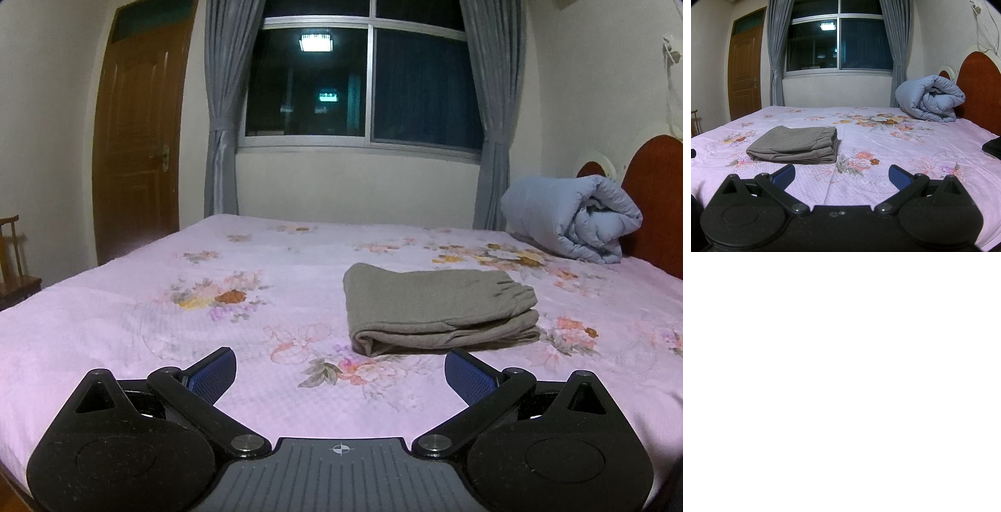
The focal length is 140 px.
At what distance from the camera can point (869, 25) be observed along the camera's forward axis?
1.614 m

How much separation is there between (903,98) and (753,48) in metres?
2.299

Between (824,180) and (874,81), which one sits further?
(874,81)

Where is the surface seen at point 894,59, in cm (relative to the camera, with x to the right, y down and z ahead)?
(66.2, -94.8, 162.8)

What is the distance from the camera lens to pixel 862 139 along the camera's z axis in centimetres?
57.3

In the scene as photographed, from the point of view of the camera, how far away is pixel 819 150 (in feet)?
1.330

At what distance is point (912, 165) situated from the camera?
367 mm

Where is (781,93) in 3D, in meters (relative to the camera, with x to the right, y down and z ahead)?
(-0.871, -0.546, 1.860)

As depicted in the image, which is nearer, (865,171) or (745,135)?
(865,171)

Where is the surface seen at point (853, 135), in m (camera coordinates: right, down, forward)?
(0.044, 0.016, 0.606)

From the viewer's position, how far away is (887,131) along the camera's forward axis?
0.671 meters

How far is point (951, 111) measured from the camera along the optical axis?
33.90 inches

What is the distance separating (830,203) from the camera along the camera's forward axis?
0.251 metres

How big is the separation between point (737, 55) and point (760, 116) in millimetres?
1786

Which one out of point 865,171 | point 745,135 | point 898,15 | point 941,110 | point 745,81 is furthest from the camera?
point 745,81

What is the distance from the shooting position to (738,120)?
0.908 m

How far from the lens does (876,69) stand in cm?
180.4

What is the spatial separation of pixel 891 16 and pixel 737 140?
2146 mm

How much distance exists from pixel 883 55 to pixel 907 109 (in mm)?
1166

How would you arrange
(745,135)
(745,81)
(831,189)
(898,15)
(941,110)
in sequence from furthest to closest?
(745,81), (898,15), (941,110), (745,135), (831,189)

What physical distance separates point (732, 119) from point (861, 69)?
2.387 metres

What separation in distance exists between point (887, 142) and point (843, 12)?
6.773 feet

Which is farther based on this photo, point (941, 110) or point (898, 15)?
point (898, 15)
